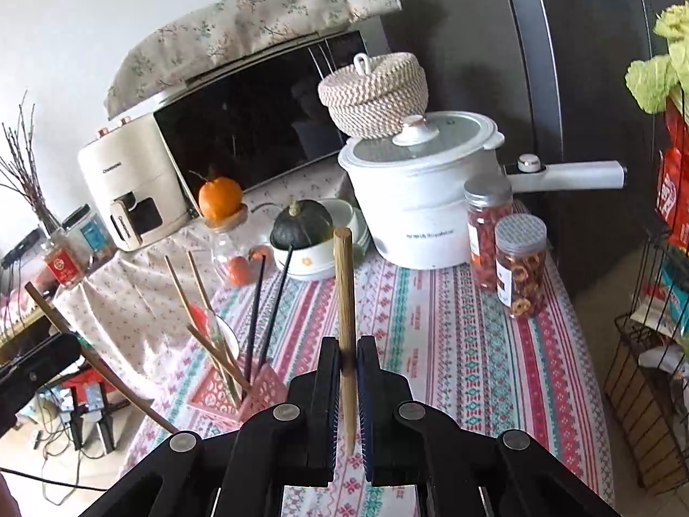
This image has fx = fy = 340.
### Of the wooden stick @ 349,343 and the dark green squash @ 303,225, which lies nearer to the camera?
the wooden stick

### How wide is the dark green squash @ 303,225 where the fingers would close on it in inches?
3.8 inches

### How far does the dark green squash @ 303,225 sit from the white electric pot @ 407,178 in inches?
7.8 inches

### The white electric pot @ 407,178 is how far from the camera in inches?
15.3 inches

